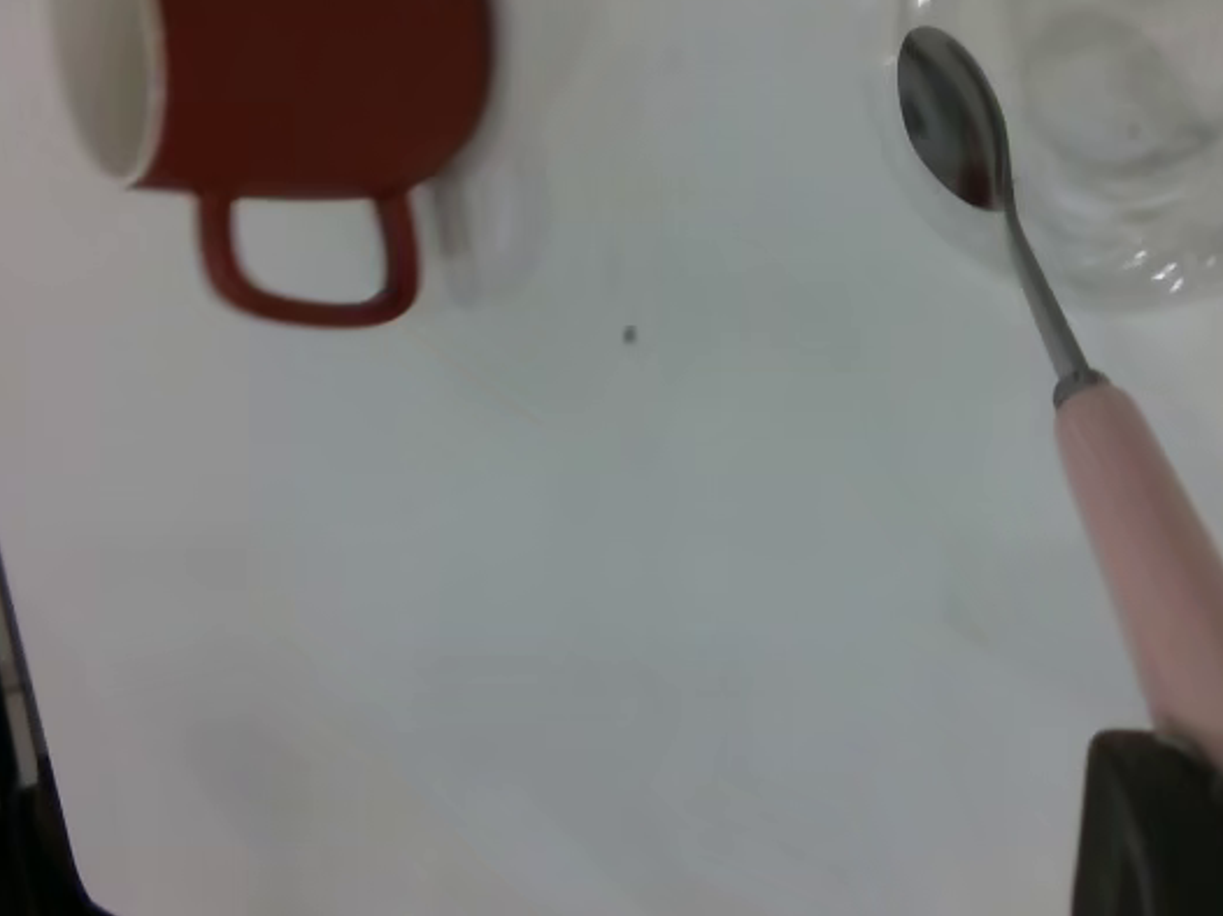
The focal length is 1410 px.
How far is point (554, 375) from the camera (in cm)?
37.5
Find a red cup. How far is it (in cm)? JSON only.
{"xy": [268, 36], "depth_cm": 32.1}
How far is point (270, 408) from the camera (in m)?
0.524
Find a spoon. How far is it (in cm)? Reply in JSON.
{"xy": [1214, 682], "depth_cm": 12.1}
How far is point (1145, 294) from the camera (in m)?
0.236
